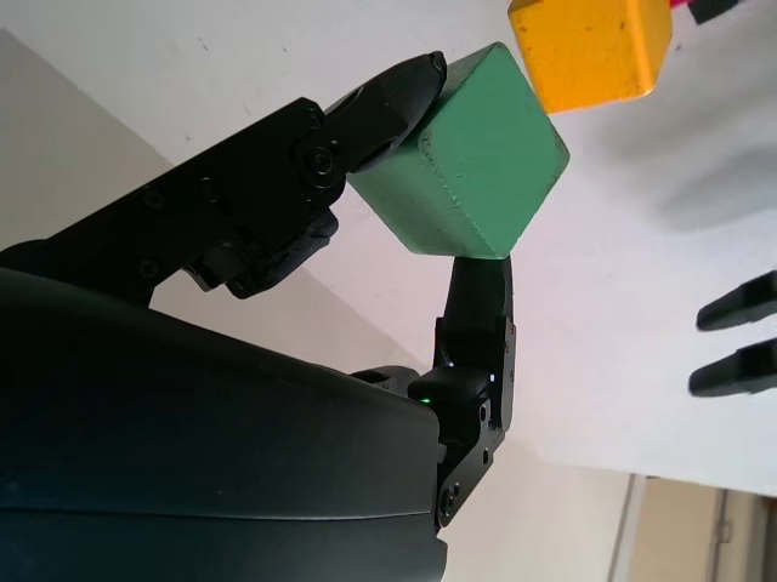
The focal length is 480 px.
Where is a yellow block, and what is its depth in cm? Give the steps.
Position in the image: (591, 49)
Opposite edges: (522, 57), (664, 57)
Span in pixels = 664 - 522 = 142 px
Real span: about 5.6 cm
Depth = focal length * real span / span in pixels = 480 * 5.6 / 142 = 18.9 cm
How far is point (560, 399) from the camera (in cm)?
62.9
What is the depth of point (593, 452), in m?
0.72
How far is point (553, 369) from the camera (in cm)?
57.5
